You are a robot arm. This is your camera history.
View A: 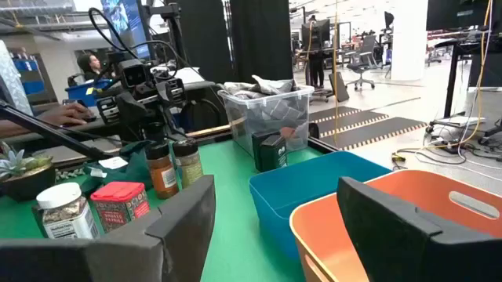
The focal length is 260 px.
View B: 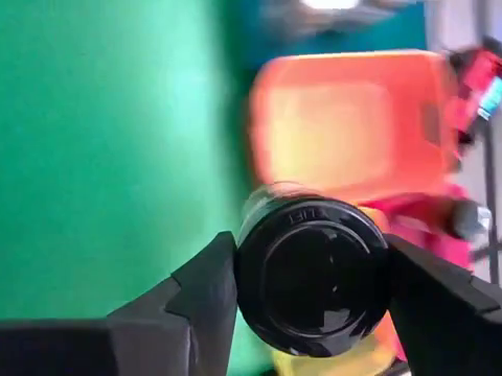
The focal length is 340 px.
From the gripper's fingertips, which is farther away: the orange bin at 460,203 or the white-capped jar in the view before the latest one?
The white-capped jar.
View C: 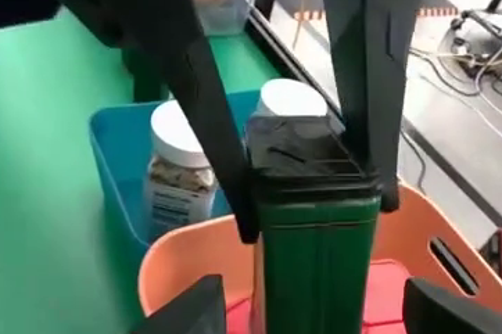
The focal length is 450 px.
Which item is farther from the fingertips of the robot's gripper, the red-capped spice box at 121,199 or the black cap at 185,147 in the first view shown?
The black cap.
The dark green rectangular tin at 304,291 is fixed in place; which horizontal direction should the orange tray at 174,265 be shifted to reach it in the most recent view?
Right.
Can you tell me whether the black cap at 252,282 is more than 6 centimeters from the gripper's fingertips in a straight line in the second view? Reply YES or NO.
NO.
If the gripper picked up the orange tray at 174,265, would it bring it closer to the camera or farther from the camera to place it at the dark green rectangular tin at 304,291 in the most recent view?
Closer.
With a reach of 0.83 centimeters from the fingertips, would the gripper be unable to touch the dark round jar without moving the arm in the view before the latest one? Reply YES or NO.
YES.
